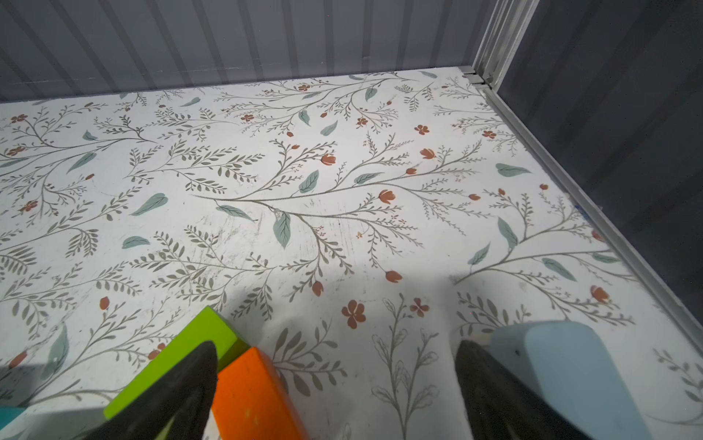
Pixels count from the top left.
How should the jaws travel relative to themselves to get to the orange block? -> 4.3 centimetres to the left, then 4.2 centimetres down, then 0.5 centimetres forward
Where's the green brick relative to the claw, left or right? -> left
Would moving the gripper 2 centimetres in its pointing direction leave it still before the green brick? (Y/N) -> Y
